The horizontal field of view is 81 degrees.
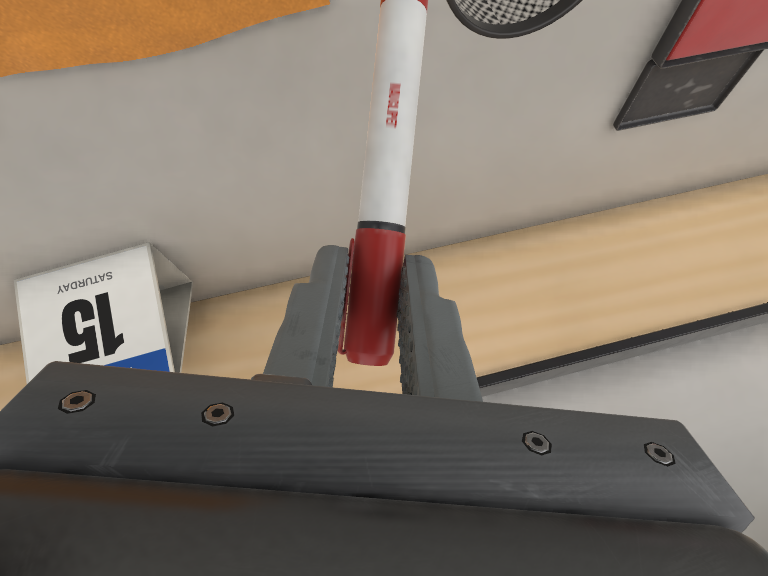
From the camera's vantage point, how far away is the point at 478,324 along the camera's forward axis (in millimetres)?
508

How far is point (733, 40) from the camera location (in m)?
0.363

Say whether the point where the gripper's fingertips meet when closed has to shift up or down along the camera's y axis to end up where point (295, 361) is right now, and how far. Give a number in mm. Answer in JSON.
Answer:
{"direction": "down", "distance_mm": 21}

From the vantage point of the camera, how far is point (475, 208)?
19.88 inches

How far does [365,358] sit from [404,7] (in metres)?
0.121

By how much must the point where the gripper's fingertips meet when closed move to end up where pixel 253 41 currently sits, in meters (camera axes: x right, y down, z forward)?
(-0.078, -0.150, 0.118)

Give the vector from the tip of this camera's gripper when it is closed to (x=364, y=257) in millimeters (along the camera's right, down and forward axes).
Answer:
(-3, -6, -11)

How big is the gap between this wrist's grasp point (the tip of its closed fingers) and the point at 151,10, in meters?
0.212

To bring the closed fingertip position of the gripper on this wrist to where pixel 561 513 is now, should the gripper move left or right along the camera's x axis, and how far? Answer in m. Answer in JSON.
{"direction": "right", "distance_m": 0.029}

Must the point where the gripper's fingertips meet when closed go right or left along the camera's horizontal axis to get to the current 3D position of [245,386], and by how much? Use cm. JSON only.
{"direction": "left", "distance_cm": 1.9}

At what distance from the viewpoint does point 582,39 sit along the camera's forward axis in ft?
1.123

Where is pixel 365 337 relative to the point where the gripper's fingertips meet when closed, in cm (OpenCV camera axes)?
(-0.2, 2.2, -1.2)

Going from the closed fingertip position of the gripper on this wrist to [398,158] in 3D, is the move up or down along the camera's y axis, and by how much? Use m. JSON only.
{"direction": "up", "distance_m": 0.039}

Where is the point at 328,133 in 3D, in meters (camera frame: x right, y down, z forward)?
(-0.045, -0.124, 0.360)

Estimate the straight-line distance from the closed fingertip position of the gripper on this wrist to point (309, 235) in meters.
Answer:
0.321

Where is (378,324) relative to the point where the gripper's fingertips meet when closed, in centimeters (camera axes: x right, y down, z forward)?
(0.2, 1.7, -1.2)

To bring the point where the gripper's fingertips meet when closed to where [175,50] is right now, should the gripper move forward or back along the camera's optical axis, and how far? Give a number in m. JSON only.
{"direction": "forward", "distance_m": 0.106}

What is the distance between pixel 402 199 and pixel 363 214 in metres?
0.015

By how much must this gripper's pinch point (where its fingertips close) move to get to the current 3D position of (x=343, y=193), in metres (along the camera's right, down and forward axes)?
(-0.035, -0.085, 0.264)

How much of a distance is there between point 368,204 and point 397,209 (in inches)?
0.40
